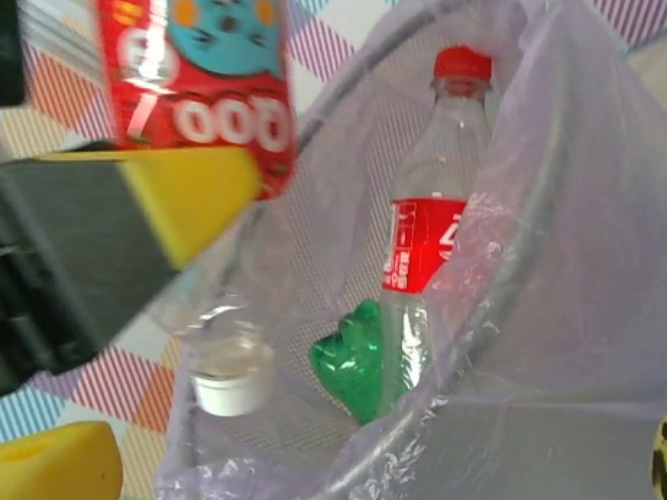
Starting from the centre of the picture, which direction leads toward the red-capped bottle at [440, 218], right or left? right
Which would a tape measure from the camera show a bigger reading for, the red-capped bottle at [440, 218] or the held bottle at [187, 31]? the red-capped bottle
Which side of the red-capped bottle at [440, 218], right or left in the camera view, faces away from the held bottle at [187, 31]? right
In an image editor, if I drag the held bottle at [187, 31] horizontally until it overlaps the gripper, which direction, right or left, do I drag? right
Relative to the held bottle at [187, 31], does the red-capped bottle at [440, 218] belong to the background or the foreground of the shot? the background
